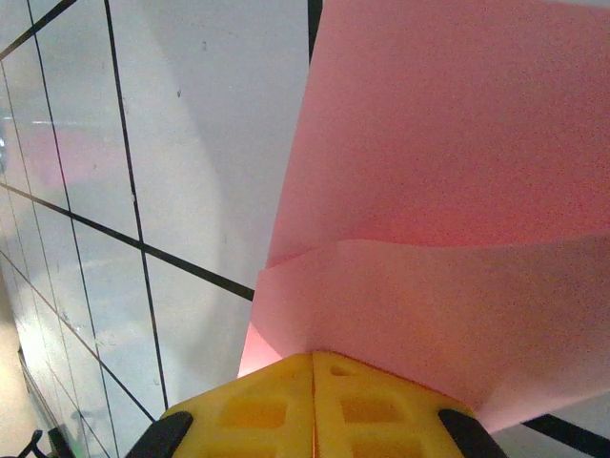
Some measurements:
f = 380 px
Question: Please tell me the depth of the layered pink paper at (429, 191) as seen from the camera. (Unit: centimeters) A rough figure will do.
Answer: About 6 cm.

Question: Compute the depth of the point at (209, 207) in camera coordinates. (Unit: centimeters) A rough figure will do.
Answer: About 11 cm.

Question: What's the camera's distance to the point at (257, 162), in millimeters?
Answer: About 94 mm.

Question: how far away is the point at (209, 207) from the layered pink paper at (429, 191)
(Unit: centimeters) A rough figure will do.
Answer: About 7 cm.

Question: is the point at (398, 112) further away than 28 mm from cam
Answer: Yes.

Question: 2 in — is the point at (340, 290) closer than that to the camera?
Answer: No.

